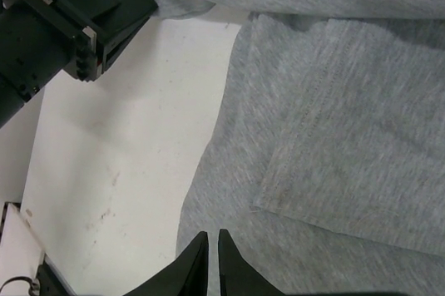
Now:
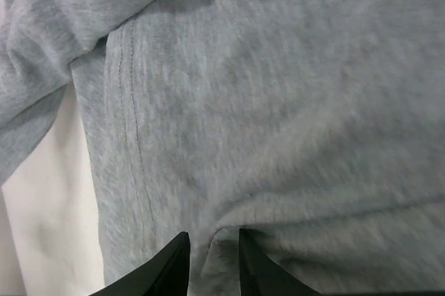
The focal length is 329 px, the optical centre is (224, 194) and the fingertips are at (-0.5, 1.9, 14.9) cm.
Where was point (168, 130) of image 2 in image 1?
[344, 123]
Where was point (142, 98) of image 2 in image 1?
[338, 89]
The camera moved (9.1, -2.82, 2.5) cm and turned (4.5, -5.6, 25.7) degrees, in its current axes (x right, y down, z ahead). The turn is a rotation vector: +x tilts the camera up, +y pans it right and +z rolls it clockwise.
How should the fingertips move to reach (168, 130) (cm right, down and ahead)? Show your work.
Match in image 1: (344, 123)
Lens distortion: small
Corrected for the turn = (344, 123) rotated by (-4.5, 5.6, -25.7) degrees = (340, 94)
Parallax in x = 340 - 168 = 172 px
Pixels from centre = 340 - 224 = 116 px
Depth = (focal length * move right - pixels from centre * move ahead) / parallax = (329 * 9.1 - 116 * 2.5) / 172 = (2993.9 - 290) / 172 = 2703.9 / 172 = 15.7 cm
Right of the camera = (x - centre x) * depth / focal length = (168 - 224) * 15.7 / 329 = -2.7 cm
Down from the camera = (y - centre y) * depth / focal length = (130 - 194) * 15.7 / 329 = -3.1 cm
From the fingertips = (right, down, depth) - fingertips = (-2.7, -3.1, 15.7) - (-0.5, 1.9, 14.9) = (-2.2, -5.0, 0.8) cm
Between the fingers? no
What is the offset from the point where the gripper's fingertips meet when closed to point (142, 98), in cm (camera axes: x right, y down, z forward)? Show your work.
Match in image 1: (338, 89)
Lens distortion: small
Corrected for the turn = (338, 89) rotated by (-4.5, 5.6, -25.7) degrees = (318, 67)
Parallax in x = 318 - 142 = 176 px
Pixels from centre = 318 - 224 = 94 px
Depth = (focal length * move right - pixels from centre * move ahead) / parallax = (329 * 9.1 - 94 * 2.5) / 176 = (2993.9 - 235) / 176 = 2758.9 / 176 = 15.7 cm
Right of the camera = (x - centre x) * depth / focal length = (142 - 224) * 15.7 / 329 = -3.9 cm
Down from the camera = (y - centre y) * depth / focal length = (98 - 194) * 15.7 / 329 = -4.6 cm
From the fingertips = (right, down, depth) - fingertips = (-3.9, -4.6, 15.7) - (-0.5, 1.9, 14.9) = (-3.4, -6.5, 0.8) cm
Between the fingers? no
